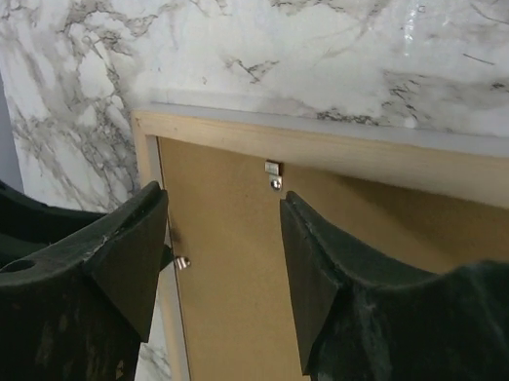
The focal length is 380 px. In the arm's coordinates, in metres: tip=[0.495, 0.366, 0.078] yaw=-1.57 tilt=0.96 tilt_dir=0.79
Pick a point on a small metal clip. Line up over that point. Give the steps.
Small metal clip: at (271, 167)
Where the gripper would land: (286, 175)
Gap right in the picture ~ -0.008 m
Gap up in the picture ~ 0.003 m
Picture right, in the arm's axes = (cos(yaw), sin(yaw)) = (cos(-1.57), sin(-1.57)) = (0.001, -1.000)
Picture up, in the arm's axes = (-sin(yaw), cos(yaw)) = (1.000, 0.001)
Move = gap right * picture right + gap up * picture up = -0.008 * (0.001, -1.000) + 0.003 * (1.000, 0.001) = (0.003, 0.008) m
Target = tip + move = (0.495, 0.366) + (0.003, 0.008) = (0.498, 0.374) m
Distance to move = sqrt(0.003**2 + 0.008**2) = 0.009 m
Already lined up (within 0.02 m)? 0.009 < 0.02, so yes
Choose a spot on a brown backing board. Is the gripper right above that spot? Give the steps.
Brown backing board: at (224, 210)
Where the gripper would land: (286, 175)
Gap right in the picture ~ -0.045 m
Gap up in the picture ~ -0.031 m
Picture right, in the arm's axes = (cos(yaw), sin(yaw)) = (cos(-1.57), sin(-1.57)) = (0.001, -1.000)
Picture up, in the arm's axes = (-sin(yaw), cos(yaw)) = (1.000, 0.001)
Move = gap right * picture right + gap up * picture up = -0.045 * (0.001, -1.000) + (-0.031) * (1.000, 0.001) = (-0.031, 0.045) m
Target = tip + move = (0.495, 0.366) + (-0.031, 0.045) = (0.464, 0.411) m
Distance to move = sqrt((-0.031)**2 + 0.045**2) = 0.055 m
Lined up (within 0.02 m)? 0.055 >= 0.02, so no
